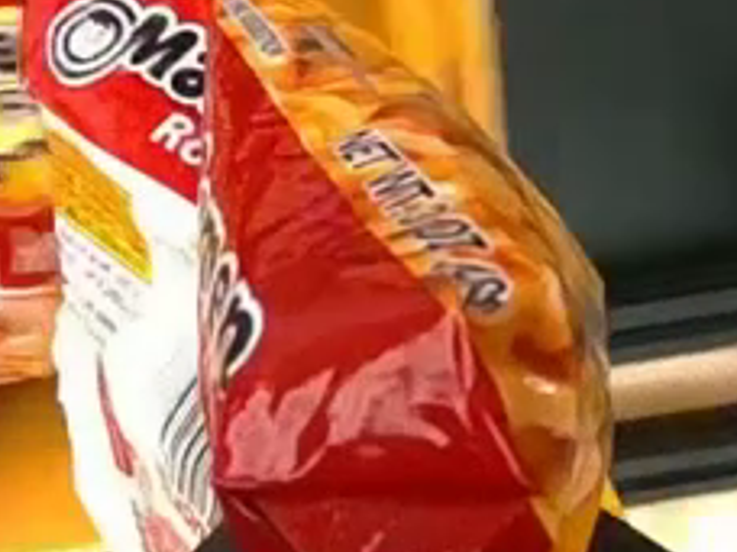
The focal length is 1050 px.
What is the depth value of the point at (x=476, y=450)?
(1) 7.3 cm
(2) 16.0 cm
(1)

At what distance from the camera does the point at (x=114, y=456) appear?
(1) 25.2 cm
(2) 12.2 cm
(2)

I need to know: is the point at (x=143, y=401) over 26 cm from the camera?
(1) Yes
(2) No
(2)

The point at (x=8, y=79) is it farther from camera than the point at (x=476, y=521)?
(1) No
(2) Yes
(2)

How far away does the point at (x=321, y=453) sit from the point where this was shot?
(1) 7.4 cm
(2) 11.1 cm
(1)

what is distance of the point at (x=318, y=192) to the camera
(1) 9.1 cm
(2) 19.2 cm
(3) 40.7 cm
(1)

Kindly provide the distance between the point at (x=318, y=192) and the point at (x=8, y=79).
(1) 11.9 cm
(2) 3.0 cm
(3) 1.5 cm
(4) 6.0 cm
(1)

